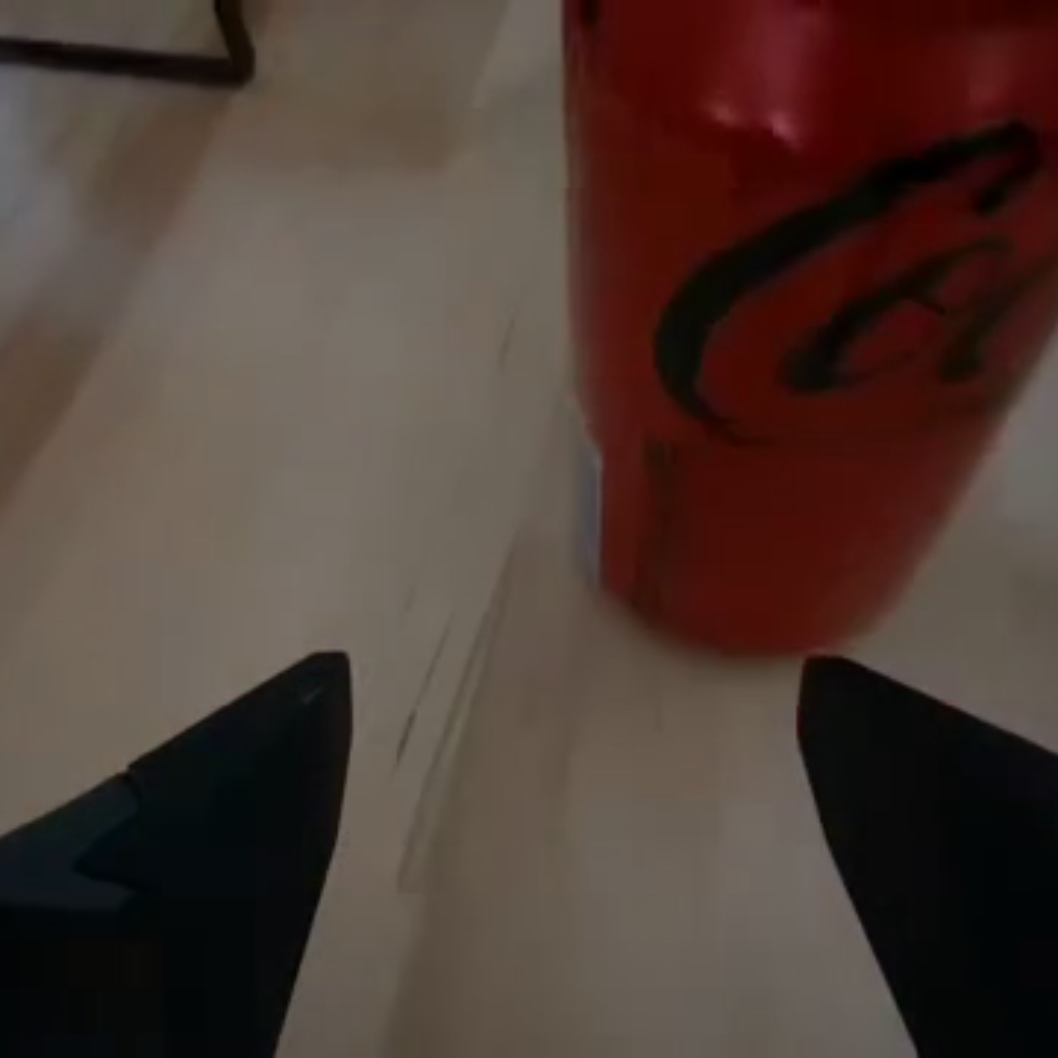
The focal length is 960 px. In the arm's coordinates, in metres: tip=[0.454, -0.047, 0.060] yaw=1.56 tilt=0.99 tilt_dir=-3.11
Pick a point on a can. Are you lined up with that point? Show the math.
Can: pixel (844, 324)
Where the gripper would land if lowered vertically: (582, 865)
Gap right in the image ≈ 0.029 m
Gap up in the image ≈ 0.028 m
Image right, in the arm's axes = (cos(yaw), sin(yaw)) = (cos(1.56), sin(1.56)) = (0.011, 1.000)
Image up, in the arm's axes = (-sin(yaw), cos(yaw)) = (-1.000, 0.011)
Move = gap right · image right + gap up · image up = 0.029 · (0.011, 1.000) + 0.028 · (-1.000, 0.011) = (-0.028, 0.029) m
New position = tip + move = (0.454, -0.047) + (-0.028, 0.029) = (0.426, -0.018) m
Distance to move = √((-0.028)² + 0.029²) = 0.040 m
Lined up (within 0.02 m)? 0.040 ≥ 0.02, so no
